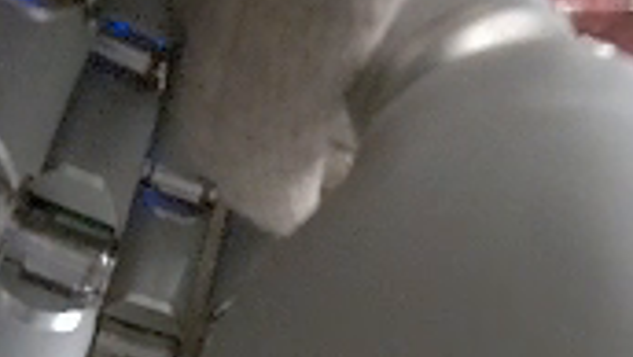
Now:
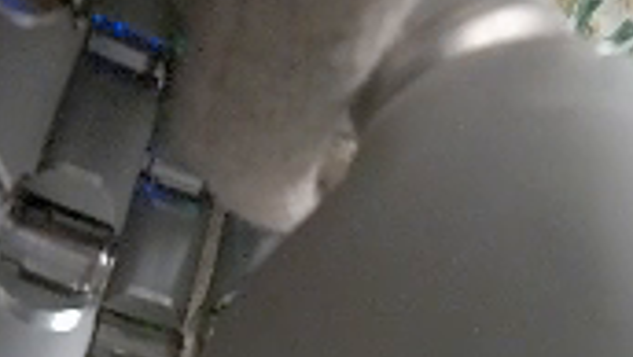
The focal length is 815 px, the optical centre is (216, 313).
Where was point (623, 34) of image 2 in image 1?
out of view
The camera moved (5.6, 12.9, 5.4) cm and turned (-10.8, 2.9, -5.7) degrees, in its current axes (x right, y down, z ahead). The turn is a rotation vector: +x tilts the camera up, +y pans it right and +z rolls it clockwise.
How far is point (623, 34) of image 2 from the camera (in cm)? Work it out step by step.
Match in image 1: out of view, so can't triangulate
Depth by eye ≈ 48.6 cm
